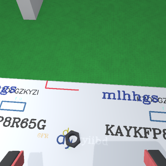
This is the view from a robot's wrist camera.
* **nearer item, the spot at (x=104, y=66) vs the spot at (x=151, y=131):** the spot at (x=151, y=131)
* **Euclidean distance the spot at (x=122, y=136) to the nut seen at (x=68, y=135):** 63mm
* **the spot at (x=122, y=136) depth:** 204mm
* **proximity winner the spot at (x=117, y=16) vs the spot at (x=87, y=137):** the spot at (x=87, y=137)
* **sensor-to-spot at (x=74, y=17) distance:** 1521mm
